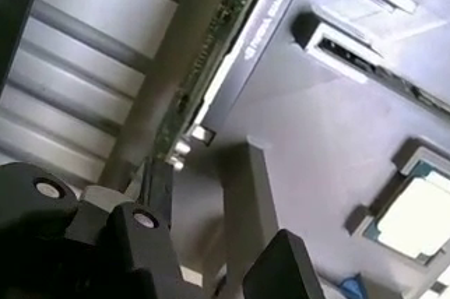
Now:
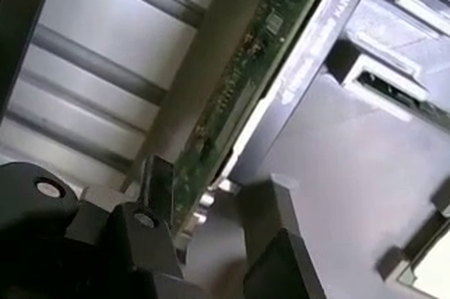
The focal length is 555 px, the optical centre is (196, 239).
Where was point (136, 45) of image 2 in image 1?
[124, 18]
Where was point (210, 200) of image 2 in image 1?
[186, 149]
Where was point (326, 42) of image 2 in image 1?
[281, 5]
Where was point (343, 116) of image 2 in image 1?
[309, 82]
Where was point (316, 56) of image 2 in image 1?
[273, 17]
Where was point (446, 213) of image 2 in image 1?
[404, 171]
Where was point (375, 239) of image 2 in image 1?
[342, 198]
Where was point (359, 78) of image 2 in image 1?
[320, 45]
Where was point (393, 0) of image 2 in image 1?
out of view
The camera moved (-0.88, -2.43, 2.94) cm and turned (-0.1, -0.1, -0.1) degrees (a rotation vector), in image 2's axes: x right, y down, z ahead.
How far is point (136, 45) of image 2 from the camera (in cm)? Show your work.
Same point in image 1: (124, 18)
Lens distortion: small
Corrected for the turn = (124, 18) rotated by (0.1, 0.1, 0.1) degrees = (125, 17)
Disparity in y = 17 − 45 = -28 px
Pixels from centre = 17 − 239 = -222 px
Depth = (focal length × move down − pixels from centre × move ahead) ÷ disparity = (555 × (-2.43) − (-222) × 2.94) ÷ (-28) = (-1348.65 − (-652.68)) ÷ (-28) = -695.97 ÷ (-28) = 24.9 cm
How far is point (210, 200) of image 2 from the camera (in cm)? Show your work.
Same point in image 1: (186, 149)
Lens distortion: small
Corrected for the turn = (186, 149) rotated by (0.1, 0.1, 0.1) degrees = (187, 148)
Disparity in y = 148 − 200 = -52 px
Pixels from centre = 148 − 239 = -91 px
Depth = (focal length × move down − pixels from centre × move ahead) ÷ disparity = (555 × (-2.43) − (-91) × 2.94) ÷ (-52) = (-1348.65 − (-267.54)) ÷ (-52) = -1081.11 ÷ (-52) = 20.8 cm
